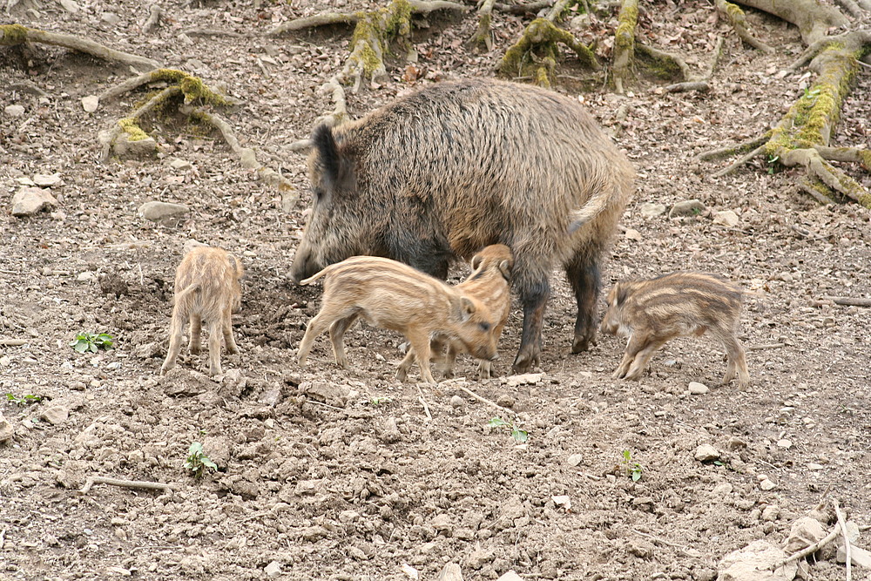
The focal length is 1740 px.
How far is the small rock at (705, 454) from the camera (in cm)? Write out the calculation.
Opposite edges: (693, 454), (720, 454)
Actual size ≈ 13.2 cm
Size in the image = 720 - 693 = 27 px
Depth = focal length × actual size / size in the image = 1740 × 13.2 / 27 = 850.7 cm
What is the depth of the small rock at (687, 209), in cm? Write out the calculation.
Opposite edges: (668, 212), (705, 207)
Actual size ≈ 36.2 cm
Size in the image = √((705 - 668)² + (212 - 207)²) = 37 px
Depth = focal length × actual size / size in the image = 1740 × 36.2 / 37 = 1702.4 cm
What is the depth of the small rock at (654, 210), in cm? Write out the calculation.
Opposite edges: (639, 207), (666, 210)
Actual size ≈ 26.0 cm
Size in the image = √((666 - 639)² + (210 - 207)²) = 27 px
Depth = focal length × actual size / size in the image = 1740 × 26.0 / 27 = 1675.6 cm
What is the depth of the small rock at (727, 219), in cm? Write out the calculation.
Opposite edges: (712, 218), (739, 218)
Actual size ≈ 25.3 cm
Size in the image = 739 - 712 = 27 px
Depth = focal length × actual size / size in the image = 1740 × 25.3 / 27 = 1630.4 cm
